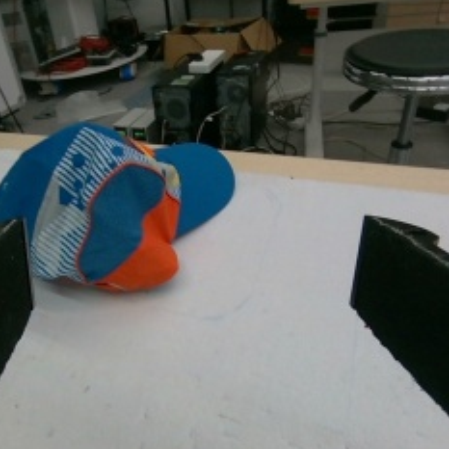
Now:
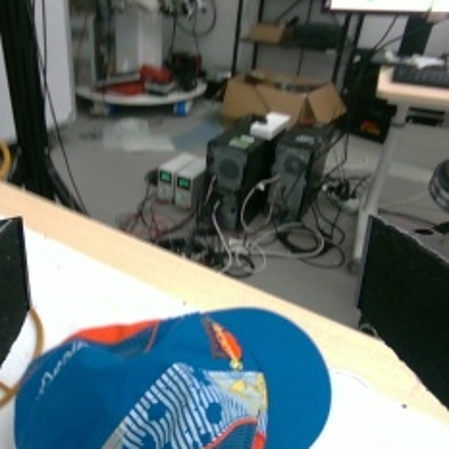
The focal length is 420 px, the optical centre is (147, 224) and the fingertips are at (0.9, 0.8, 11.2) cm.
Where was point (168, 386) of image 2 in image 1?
[82, 141]
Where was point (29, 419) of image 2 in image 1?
[0, 201]
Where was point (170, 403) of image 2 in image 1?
[86, 152]
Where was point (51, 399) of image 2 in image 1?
[10, 186]
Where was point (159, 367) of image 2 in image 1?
[74, 131]
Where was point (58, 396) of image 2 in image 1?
[14, 180]
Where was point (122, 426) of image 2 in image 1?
[55, 174]
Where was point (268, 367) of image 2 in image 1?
[181, 165]
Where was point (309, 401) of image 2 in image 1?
[216, 185]
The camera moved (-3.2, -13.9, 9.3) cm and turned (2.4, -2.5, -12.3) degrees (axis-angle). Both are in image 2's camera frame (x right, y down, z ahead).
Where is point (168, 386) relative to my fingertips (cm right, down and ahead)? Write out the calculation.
Same point in image 1: (82, 141)
Lens distortion: small
With the camera's turn undone = (82, 141) rotated by (-2.4, 2.5, 12.3) degrees = (118, 150)
Shift in y = 150 - 386 = -236 px
Pixels from centre = 150 - 224 = -74 px
Depth = (focal length * move down - pixels from centre * move ahead) / shift = (420 * (-13.9) - (-74) * 9.3) / (-236) = (-5838 - (-688.2)) / (-236) = -5149.8 / (-236) = 21.8 cm
Right of the camera = (x - centre x) * depth / focal length = (168 - 147) * 21.8 / 420 = 1.1 cm
Down from the camera = (y - centre y) * depth / focal length = (386 - 224) * 21.8 / 420 = 8.4 cm
Offset = (right, down, depth) - fingertips = (1.1, 8.4, 21.8) - (0.9, 0.8, 11.2) = (0.2, 7.6, 10.6) cm
Is that point where the fingertips would close? no
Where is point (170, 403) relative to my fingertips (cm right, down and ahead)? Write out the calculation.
Same point in image 1: (86, 152)
Lens distortion: small
With the camera's turn undone = (86, 152) rotated by (-2.4, 2.5, 12.3) degrees = (119, 161)
Shift in y = 161 - 403 = -242 px
Pixels from centre = 161 - 224 = -63 px
Depth = (focal length * move down - pixels from centre * move ahead) / shift = (420 * (-13.9) - (-63) * 9.3) / (-242) = (-5838 - (-585.9)) / (-242) = -5252.1 / (-242) = 21.7 cm
Right of the camera = (x - centre x) * depth / focal length = (170 - 147) * 21.7 / 420 = 1.2 cm
Down from the camera = (y - centre y) * depth / focal length = (403 - 224) * 21.7 / 420 = 9.2 cm
Offset = (right, down, depth) - fingertips = (1.2, 9.2, 21.7) - (0.9, 0.8, 11.2) = (0.3, 8.4, 10.5) cm
Is that point where the fingertips would close? no
